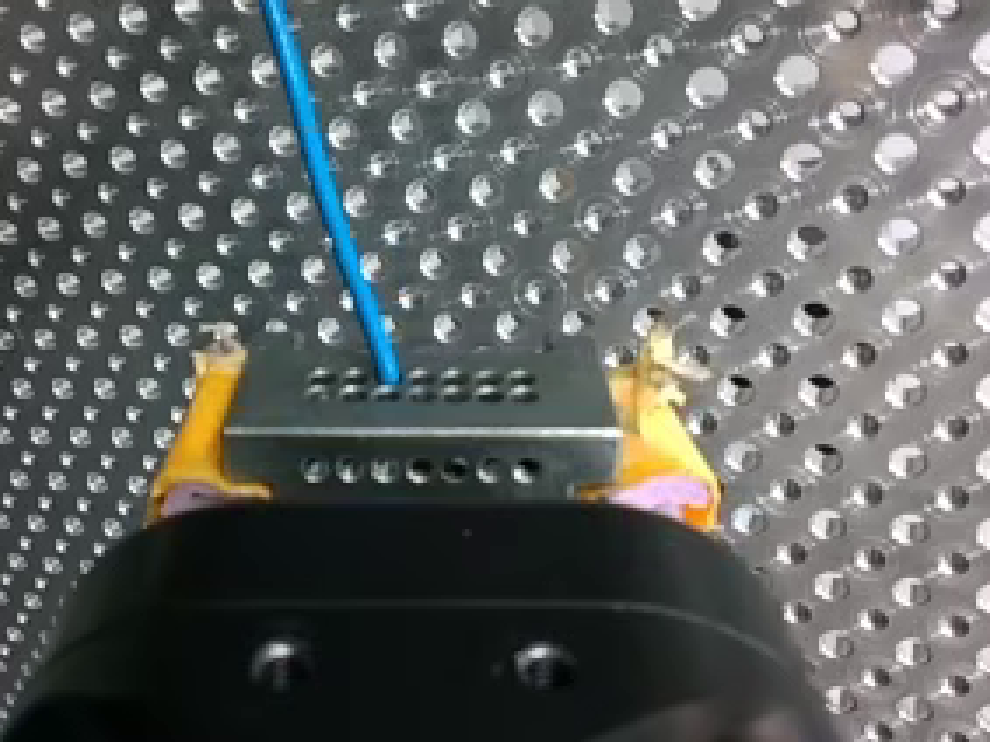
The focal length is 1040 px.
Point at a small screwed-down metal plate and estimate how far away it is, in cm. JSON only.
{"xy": [495, 428], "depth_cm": 10.9}
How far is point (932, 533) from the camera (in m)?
0.273
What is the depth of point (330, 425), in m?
0.110
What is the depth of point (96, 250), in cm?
35.1
